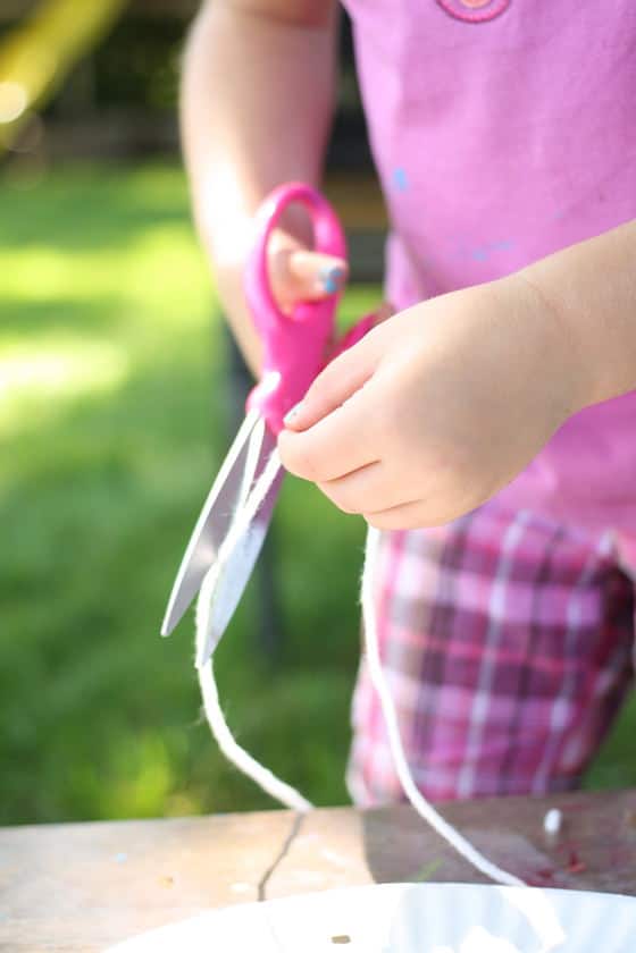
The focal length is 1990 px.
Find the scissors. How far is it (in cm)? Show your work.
Position in the image: (264, 418)
Opposite edges: (199, 666), (321, 196)
Apparent size = √((321 − 199)² + (666 − 196)²) = 486 px
Real size ≈ 13.1 cm
Distance from the camera = focal length × real size ÷ apparent size = 1990 × 13.1 ÷ 486 = 53.6 cm
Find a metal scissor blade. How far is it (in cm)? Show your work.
Position in the image: (216, 517)
Opposite edges: (164, 633), (259, 415)
Apparent size = √((259 − 164)² + (633 − 415)²) = 238 px
Real size ≈ 6.2 cm
Distance from the camera = focal length × real size ÷ apparent size = 1990 × 6.2 ÷ 238 = 51.8 cm
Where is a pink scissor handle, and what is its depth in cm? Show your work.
Position in the image: (304, 319)
Opposite edges: (277, 432), (300, 183)
Apparent size = √((300 − 277)² + (432 − 183)²) = 250 px
Real size ≈ 7.1 cm
Distance from the camera = focal length × real size ÷ apparent size = 1990 × 7.1 ÷ 250 = 56.5 cm
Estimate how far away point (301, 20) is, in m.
0.67
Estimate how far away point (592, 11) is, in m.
0.55
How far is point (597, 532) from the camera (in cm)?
65.5
